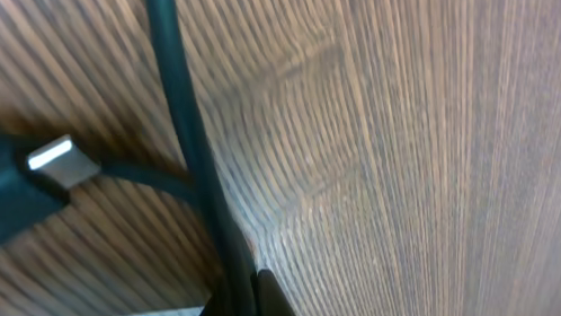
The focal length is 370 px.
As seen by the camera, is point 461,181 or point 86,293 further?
point 461,181

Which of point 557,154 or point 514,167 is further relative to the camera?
point 557,154

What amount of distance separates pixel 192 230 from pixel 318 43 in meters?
0.051

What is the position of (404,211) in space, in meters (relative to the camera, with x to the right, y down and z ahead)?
(0.044, 0.019, 0.133)

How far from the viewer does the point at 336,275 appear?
0.125 metres

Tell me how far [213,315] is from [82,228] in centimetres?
3.0

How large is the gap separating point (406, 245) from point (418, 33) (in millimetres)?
81

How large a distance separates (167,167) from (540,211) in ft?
0.749

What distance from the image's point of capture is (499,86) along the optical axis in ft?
0.441

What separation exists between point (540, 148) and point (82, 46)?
198 millimetres

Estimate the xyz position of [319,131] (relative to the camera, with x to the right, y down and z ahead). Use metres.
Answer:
(0.009, -0.007, 0.093)

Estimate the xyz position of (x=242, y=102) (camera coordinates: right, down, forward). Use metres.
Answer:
(-0.008, -0.012, 0.076)

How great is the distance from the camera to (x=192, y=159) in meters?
0.071

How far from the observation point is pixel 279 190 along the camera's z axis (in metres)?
0.093

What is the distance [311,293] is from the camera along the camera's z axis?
121 millimetres

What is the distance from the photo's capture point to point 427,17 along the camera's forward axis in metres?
0.098

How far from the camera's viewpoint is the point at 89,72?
5.7 centimetres

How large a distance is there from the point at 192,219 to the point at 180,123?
0.024 meters

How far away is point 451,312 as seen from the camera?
209 mm

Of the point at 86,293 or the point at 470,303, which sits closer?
the point at 86,293

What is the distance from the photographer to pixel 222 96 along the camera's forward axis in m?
0.073

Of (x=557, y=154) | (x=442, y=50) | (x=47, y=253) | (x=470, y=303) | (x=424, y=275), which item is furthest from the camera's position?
(x=470, y=303)

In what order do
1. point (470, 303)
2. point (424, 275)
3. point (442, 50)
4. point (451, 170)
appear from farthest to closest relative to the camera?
point (470, 303) → point (424, 275) → point (451, 170) → point (442, 50)
